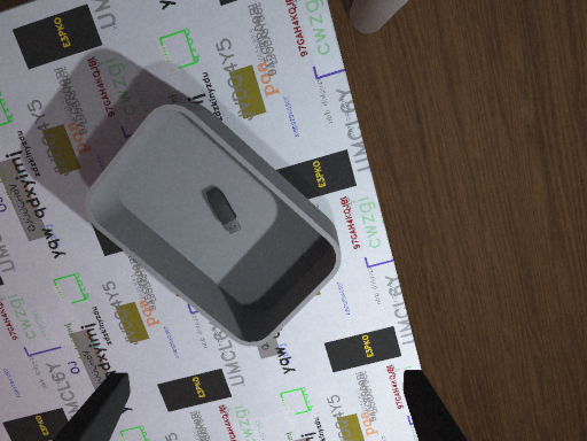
Of the spot at pixel (514, 129) and the plug at pixel (224, 210), the one with the larger depth is the spot at pixel (514, 129).
The distance from the camera to the spot at pixel (39, 106) is 46.5 centimeters.
Looking through the camera, the bin at pixel (193, 238) is about 49.0 centimeters away.
From where the picture was taken, the spot at pixel (318, 318) is about 51.1 centimeters away.
The estimated depth of the spot at pixel (304, 133) from the camera is 46.2 centimeters.
